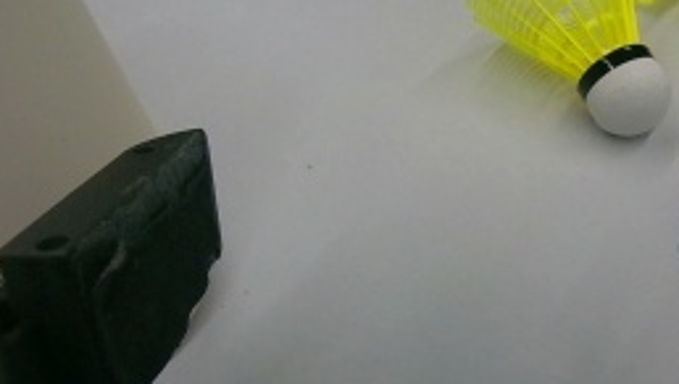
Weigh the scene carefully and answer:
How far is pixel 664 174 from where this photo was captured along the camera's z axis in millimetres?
171

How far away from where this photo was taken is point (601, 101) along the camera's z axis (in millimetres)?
180

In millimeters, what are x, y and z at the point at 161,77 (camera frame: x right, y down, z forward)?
(-83, -54, 283)

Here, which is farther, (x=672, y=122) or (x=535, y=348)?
(x=672, y=122)

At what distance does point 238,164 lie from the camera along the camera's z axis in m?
0.23

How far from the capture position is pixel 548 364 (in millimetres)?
140

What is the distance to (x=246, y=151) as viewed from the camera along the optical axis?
0.23 m

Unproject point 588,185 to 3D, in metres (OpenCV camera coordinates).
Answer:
(0.080, -0.002, 0.176)

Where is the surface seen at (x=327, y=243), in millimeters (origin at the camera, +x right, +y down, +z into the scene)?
(-3, 16, 186)

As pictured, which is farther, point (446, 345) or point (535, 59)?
point (535, 59)

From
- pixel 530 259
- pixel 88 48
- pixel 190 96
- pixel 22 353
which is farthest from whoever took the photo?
pixel 190 96

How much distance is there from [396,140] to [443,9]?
0.310 ft

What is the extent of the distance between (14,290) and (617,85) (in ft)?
0.56

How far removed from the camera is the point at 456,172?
0.20m

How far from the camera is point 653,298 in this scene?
14.5 centimetres

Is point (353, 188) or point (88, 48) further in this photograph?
point (353, 188)

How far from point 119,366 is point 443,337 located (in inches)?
3.85

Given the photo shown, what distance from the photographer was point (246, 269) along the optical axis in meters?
0.19

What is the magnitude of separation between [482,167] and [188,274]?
12.6 centimetres

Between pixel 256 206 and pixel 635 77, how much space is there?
0.442 ft

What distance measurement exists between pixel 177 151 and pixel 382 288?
0.09 m

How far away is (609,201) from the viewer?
17.0 centimetres

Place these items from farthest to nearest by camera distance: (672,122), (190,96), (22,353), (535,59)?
(190,96) > (535,59) > (672,122) > (22,353)
